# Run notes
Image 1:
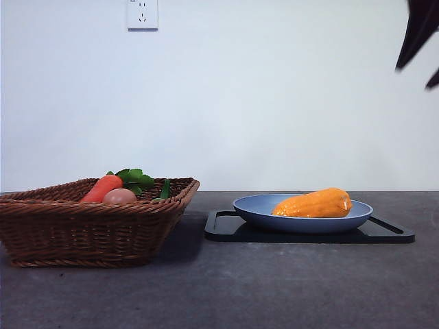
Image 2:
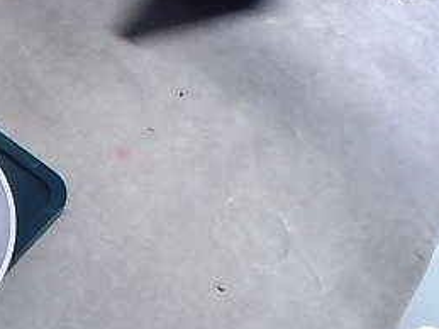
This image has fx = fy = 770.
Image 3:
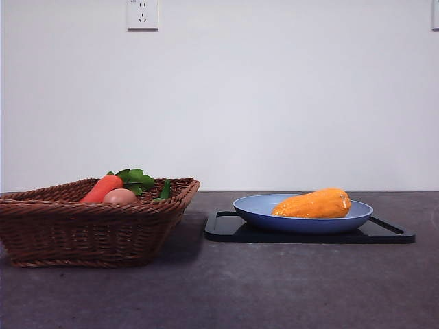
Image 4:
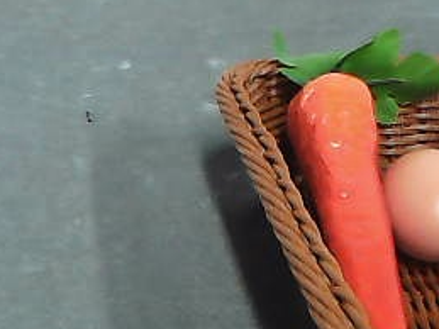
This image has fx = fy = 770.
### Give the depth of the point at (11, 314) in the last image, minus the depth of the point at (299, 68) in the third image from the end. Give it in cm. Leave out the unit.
-44.6

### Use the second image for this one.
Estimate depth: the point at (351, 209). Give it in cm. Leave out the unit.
66.7

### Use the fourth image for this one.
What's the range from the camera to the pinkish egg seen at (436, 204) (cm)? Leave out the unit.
32.5

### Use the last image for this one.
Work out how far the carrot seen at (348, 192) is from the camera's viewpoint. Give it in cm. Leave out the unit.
32.0

